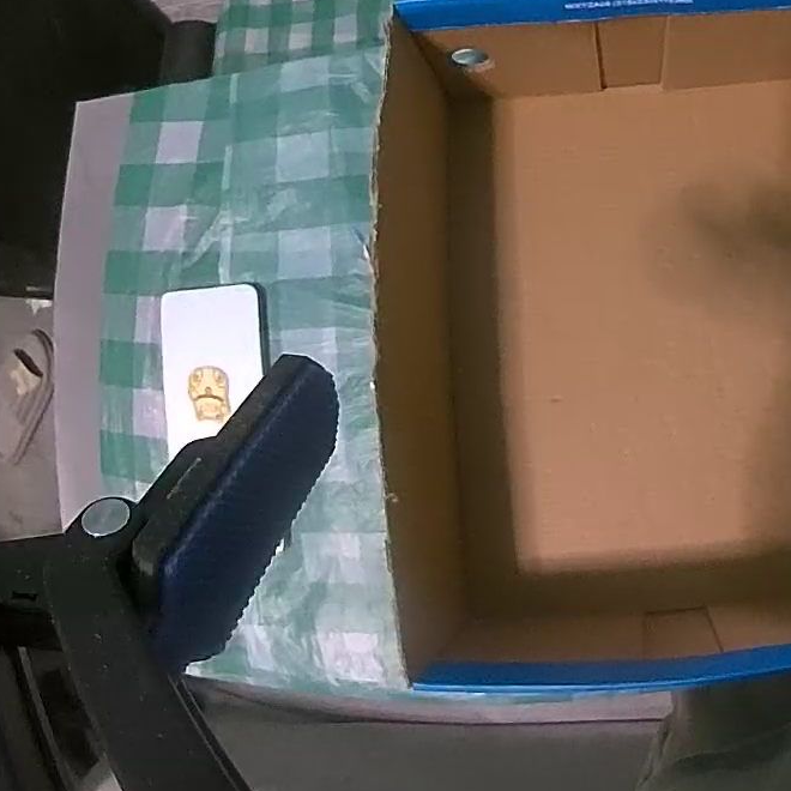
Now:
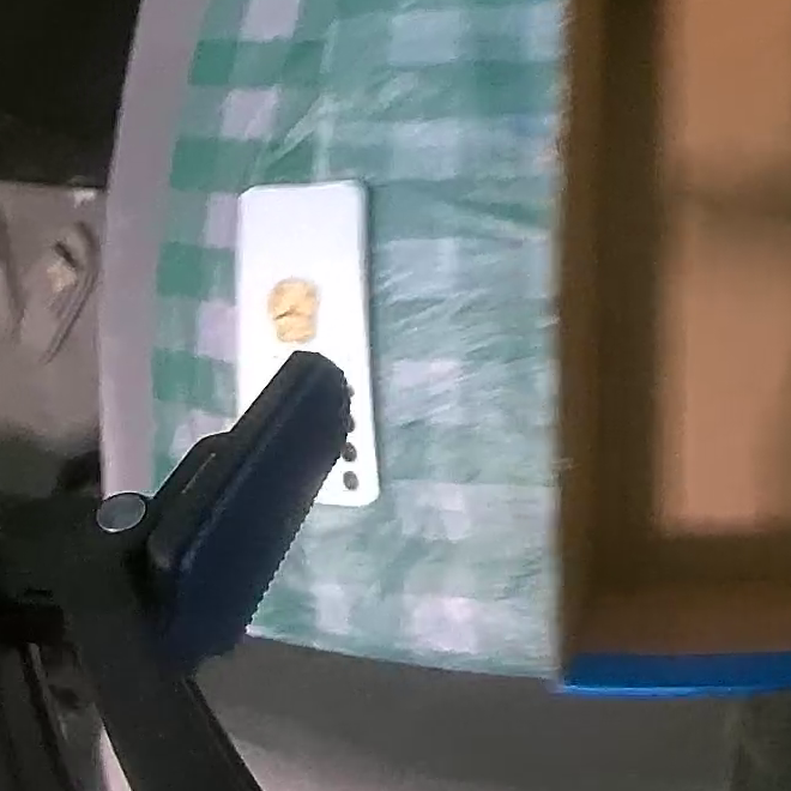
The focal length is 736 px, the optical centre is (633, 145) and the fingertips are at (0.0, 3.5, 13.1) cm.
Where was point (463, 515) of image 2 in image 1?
[357, 561]
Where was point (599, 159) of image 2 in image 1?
[441, 255]
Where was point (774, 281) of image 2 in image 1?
[601, 350]
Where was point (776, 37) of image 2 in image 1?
[593, 134]
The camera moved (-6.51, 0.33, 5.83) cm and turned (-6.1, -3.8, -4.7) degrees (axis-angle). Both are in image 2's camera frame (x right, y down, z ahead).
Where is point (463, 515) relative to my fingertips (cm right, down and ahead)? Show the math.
In image 1: (357, 561)
Lens distortion: too large to triangulate
Estimated depth ≈ 31.2 cm
Right of the camera ≈ -8.1 cm
Down from the camera ≈ 17.6 cm
From the fingertips = (right, down, depth) - fingertips = (-8.1, 17.6, 31.2) - (0.0, 3.5, 13.1) = (-8.1, 14.1, 18.1) cm
Between the fingers? no
